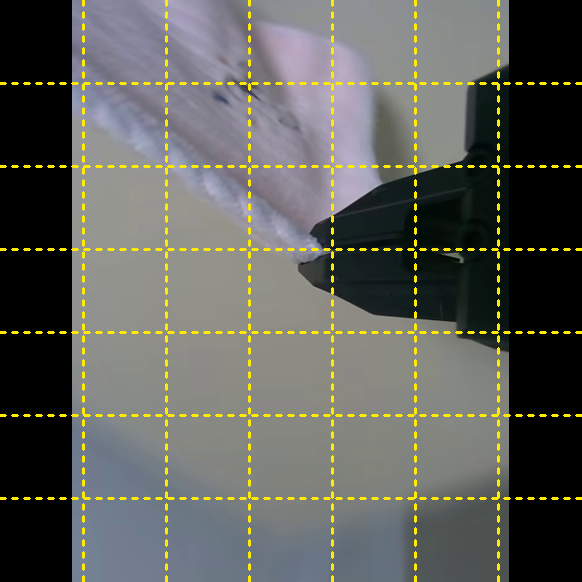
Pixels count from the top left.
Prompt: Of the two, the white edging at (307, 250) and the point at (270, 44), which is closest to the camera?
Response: The white edging at (307, 250).

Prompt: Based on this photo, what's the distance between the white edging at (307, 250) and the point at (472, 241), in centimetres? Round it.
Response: Around 6 centimeters.

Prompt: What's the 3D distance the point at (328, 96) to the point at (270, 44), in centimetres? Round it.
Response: Around 4 centimeters.

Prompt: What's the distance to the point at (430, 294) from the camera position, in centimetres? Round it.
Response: Around 8 centimeters.

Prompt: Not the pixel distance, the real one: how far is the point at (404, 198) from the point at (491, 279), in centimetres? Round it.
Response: Around 3 centimeters.

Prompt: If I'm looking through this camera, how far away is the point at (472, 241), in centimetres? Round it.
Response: Around 6 centimeters.

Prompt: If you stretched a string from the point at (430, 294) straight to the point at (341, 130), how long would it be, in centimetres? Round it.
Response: Around 15 centimeters.

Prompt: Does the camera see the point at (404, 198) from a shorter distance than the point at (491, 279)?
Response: No.

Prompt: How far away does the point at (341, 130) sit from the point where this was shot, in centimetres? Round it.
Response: Around 19 centimeters.

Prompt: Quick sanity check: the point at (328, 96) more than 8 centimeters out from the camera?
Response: Yes.

